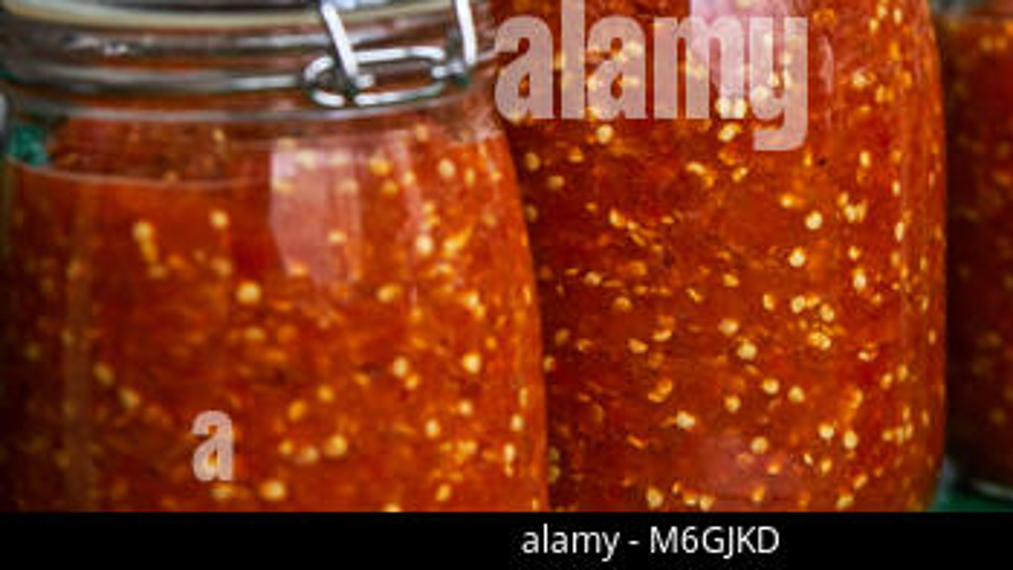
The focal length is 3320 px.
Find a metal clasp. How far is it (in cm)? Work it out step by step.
Location: (371, 65)
Edges: (305, 79), (476, 33)
Size in the image = sqrt((476 - 305)**2 + (79 - 33)**2) = 177 px
Actual size ~ 3.6 cm
Distance from the camera = focal length * actual size / size in the image = 3320 * 3.6 / 177 = 67.5 cm
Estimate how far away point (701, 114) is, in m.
0.759
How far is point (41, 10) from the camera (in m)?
0.686
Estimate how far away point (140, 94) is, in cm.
67.8
